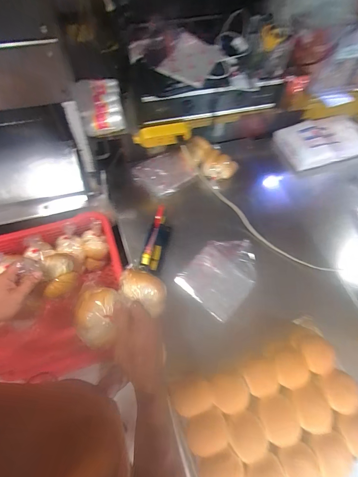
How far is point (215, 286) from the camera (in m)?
0.811
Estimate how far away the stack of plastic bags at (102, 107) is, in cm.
79.7
